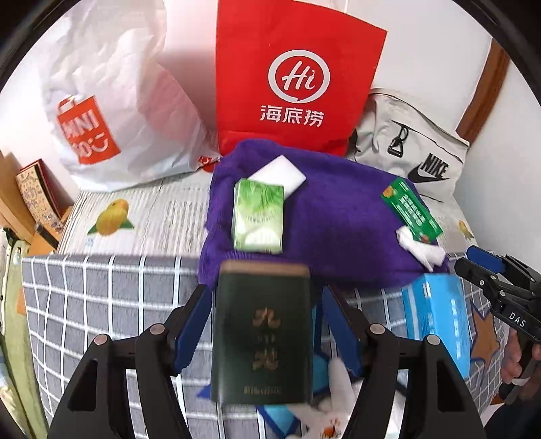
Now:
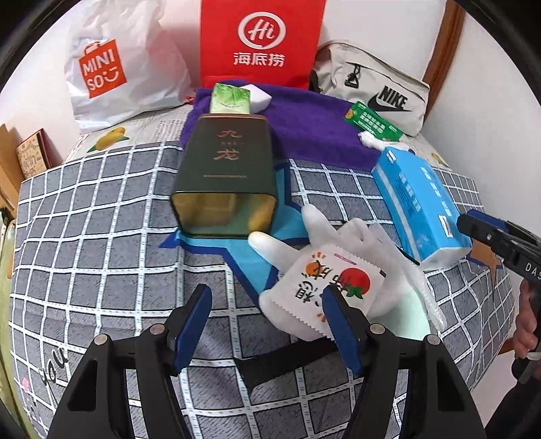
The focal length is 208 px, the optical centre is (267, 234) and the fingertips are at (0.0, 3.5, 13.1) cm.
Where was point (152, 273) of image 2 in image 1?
[193, 417]
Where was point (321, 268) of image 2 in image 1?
[335, 432]
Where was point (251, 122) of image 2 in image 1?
[289, 283]
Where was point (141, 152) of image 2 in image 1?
[153, 274]
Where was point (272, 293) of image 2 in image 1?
[294, 437]
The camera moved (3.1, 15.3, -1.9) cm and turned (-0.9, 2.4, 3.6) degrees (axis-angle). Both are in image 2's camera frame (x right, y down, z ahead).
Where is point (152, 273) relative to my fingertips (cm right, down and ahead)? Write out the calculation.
Same point in image 1: (193, 417)
Lens distortion: too large to triangulate
Depth by eye ≈ 15.7 cm
Right of the camera ≈ -9.8 cm
Down from the camera ≈ 3.3 cm
Offset = (right, down, depth) - fingertips = (-9.8, 3.3, 15.7) - (0.0, 3.5, 13.1) = (-9.8, -0.2, 2.6) cm
If I closed now, would that point be between the fingertips? no
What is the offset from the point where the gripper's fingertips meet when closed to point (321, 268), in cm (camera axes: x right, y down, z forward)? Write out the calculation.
Same point in image 1: (335, 432)
Lens distortion: too large to triangulate
Depth by eye ≈ 14.2 cm
Right of the camera ≈ 3.9 cm
Down from the camera ≈ 2.4 cm
Offset = (right, down, depth) - fingertips = (3.9, 2.4, 14.2) - (0.0, 3.5, 13.1) = (3.9, -1.1, 1.1) cm
If I closed now, would that point be between the fingertips? maybe
